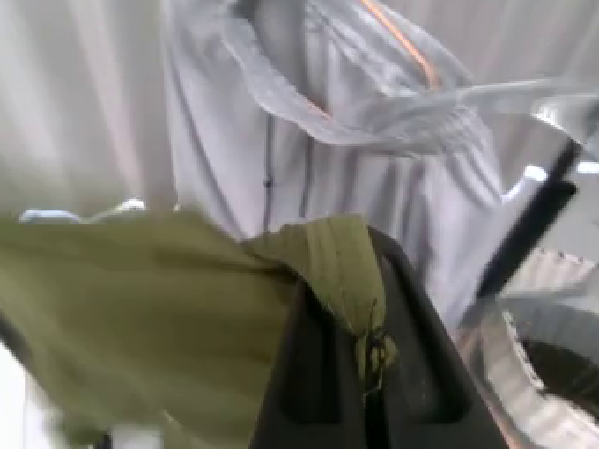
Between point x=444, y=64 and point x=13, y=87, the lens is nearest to point x=444, y=64.
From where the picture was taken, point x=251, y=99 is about 22.5 in away.
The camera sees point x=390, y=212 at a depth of 20.5 in.
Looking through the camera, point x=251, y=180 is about 25.8 in away.
